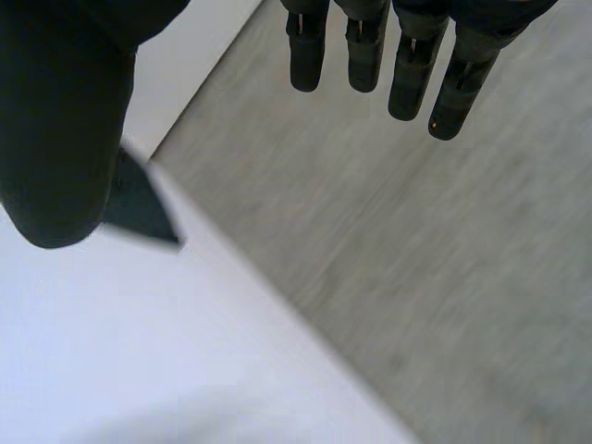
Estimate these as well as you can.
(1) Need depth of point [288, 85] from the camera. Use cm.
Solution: 83.9 cm
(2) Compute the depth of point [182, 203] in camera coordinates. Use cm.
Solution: 83.2 cm
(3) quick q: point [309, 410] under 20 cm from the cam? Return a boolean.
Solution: False
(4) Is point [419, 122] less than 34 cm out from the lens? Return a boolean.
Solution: False
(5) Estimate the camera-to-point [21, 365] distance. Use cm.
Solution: 24.5 cm
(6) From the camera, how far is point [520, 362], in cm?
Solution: 53.7 cm
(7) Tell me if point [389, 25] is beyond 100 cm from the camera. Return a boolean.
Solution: False
